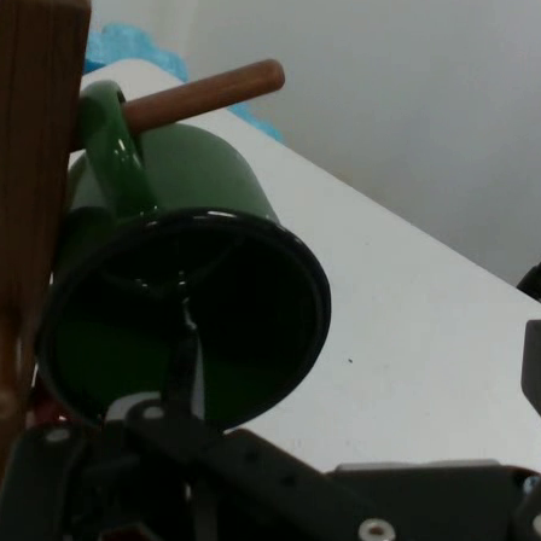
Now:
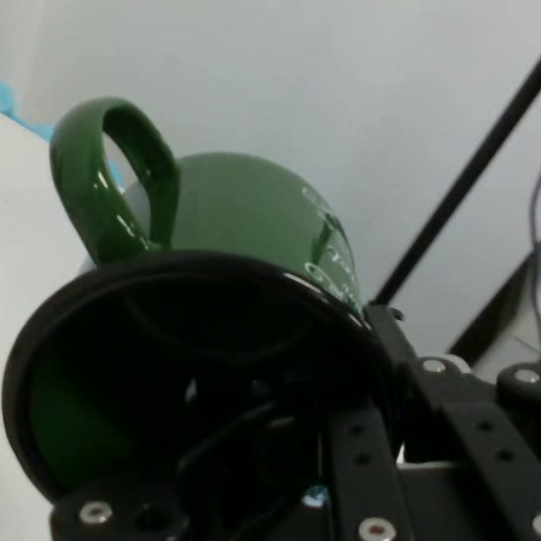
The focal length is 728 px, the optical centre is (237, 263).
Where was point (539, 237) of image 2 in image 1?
out of view
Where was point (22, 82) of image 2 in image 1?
[180, 51]
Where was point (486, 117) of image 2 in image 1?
out of view
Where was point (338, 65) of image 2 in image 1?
[500, 27]
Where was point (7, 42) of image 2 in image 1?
[171, 13]
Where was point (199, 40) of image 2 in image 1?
[356, 5]
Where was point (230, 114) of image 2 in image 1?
[382, 78]
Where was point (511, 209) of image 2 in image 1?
out of view
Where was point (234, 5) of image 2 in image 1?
out of view
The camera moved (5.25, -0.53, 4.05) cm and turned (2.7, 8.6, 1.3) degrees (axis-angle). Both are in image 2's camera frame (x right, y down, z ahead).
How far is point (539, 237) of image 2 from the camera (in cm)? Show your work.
Same point in image 1: out of view, so can't triangulate
Depth ≈ 102.3 cm
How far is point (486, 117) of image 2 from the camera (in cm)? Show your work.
Same point in image 1: out of view, so can't triangulate
Depth ≈ 95.2 cm
